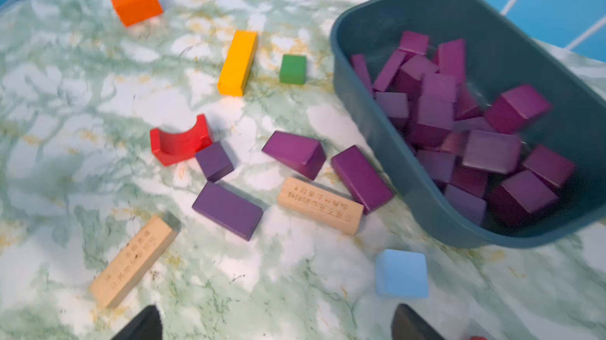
If this photo were flipped left-to-right, would the purple cube at <520, 105> be to the left or right of the purple bar at <370, 191>?
Options: right | left
left
Seen from the camera, does reaching the long purple brick at <297, 151> from its left put the hand between the purple cube at <520, 105> and the long purple brick at <297, 151>?
Options: yes | no
no
Calling sorted(objects, key=lambda o: o.y) on pixel coordinates with y pointing down, which is first, the purple bar at <370, 191> or the purple cube at <520, 105>?
Options: the purple bar | the purple cube
the purple cube
Someone who gets it right says the purple bar at <370, 191> is on which side of the gripper in the camera view, left or right?
Options: right | left
right
